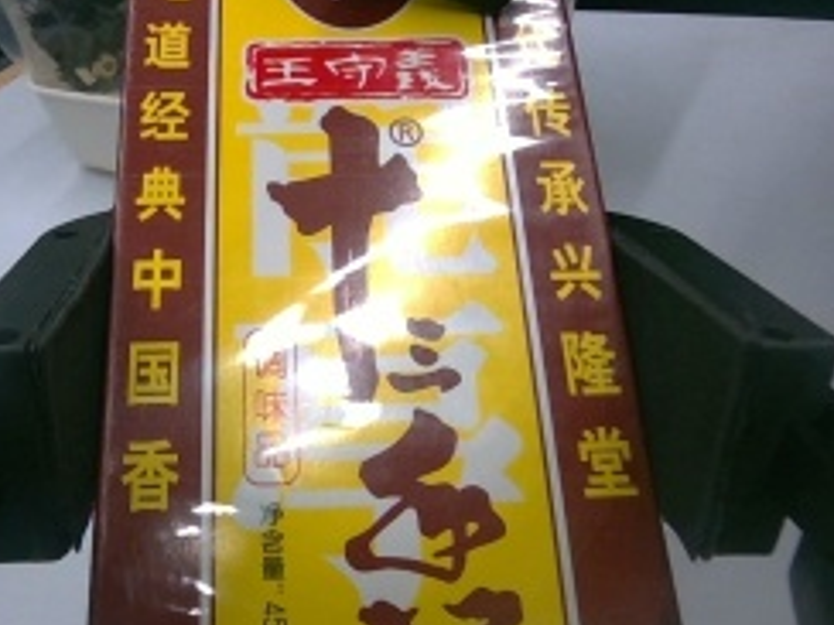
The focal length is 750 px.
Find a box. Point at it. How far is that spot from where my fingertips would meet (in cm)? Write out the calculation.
Where the fingertips would meet: at (343, 272), depth: about 10.8 cm
Box: at (377, 510), depth: about 7.0 cm
Forward = object depth - fingertip depth = 7.0 - 10.8 = -3.8 cm
Right of the fingertips: about 0.2 cm
Down from the fingertips: about 2.4 cm
Distance = sqrt(forward^2 + right^2 + down^2) = sqrt((-3.8)^2 + 0.2^2 + 2.4^2) = 4.5 cm
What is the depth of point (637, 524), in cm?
7.0
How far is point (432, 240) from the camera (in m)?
0.08
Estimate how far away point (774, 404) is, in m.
0.06
